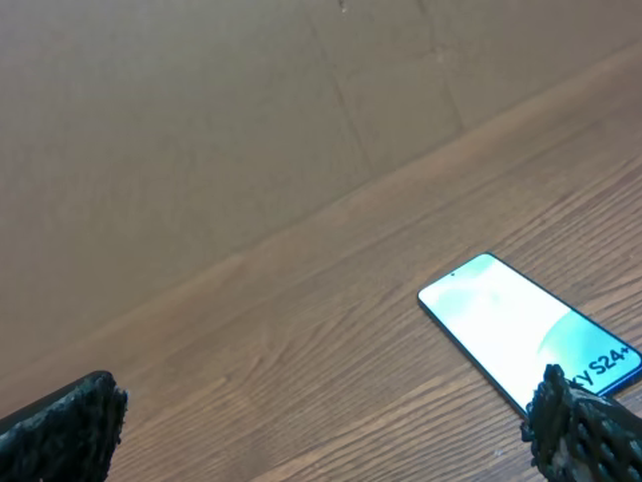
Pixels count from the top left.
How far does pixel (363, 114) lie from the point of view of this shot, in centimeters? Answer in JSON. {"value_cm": 60.2}
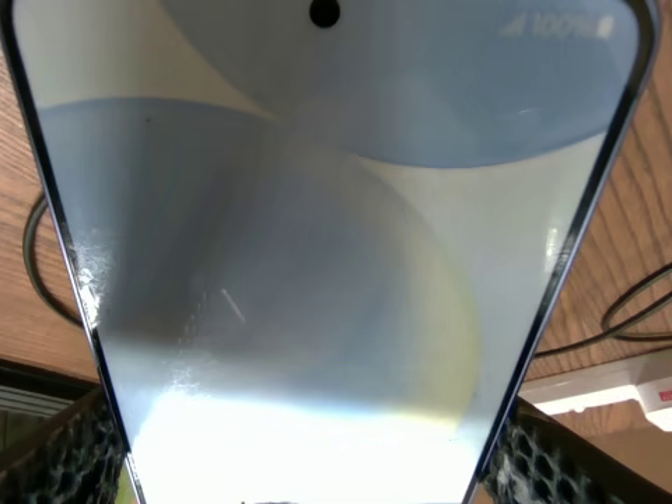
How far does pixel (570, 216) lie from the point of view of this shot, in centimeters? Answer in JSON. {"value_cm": 6.2}
